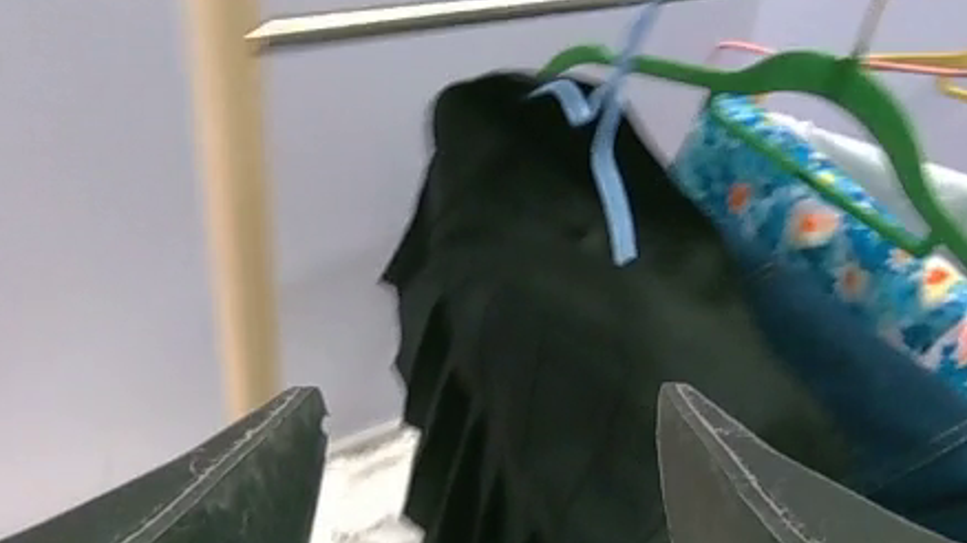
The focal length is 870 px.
<question>What's the z-distance of the dark blue denim garment at (x=937, y=460) from the camera? Answer in a sentence.</question>
<answer>The depth of the dark blue denim garment at (x=937, y=460) is 0.416m.</answer>
<question>How far does the dark blue denim garment at (x=937, y=460) sit to either side of the jaws? Answer in a sentence.</question>
<answer>The horizontal offset in the image from the tool tip to the dark blue denim garment at (x=937, y=460) is 0.207m right.</answer>
